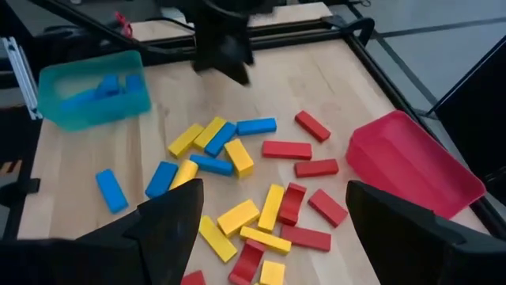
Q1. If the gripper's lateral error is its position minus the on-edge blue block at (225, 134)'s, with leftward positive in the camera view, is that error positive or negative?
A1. negative

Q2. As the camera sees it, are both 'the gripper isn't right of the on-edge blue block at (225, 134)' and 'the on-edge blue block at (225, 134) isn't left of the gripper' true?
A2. no

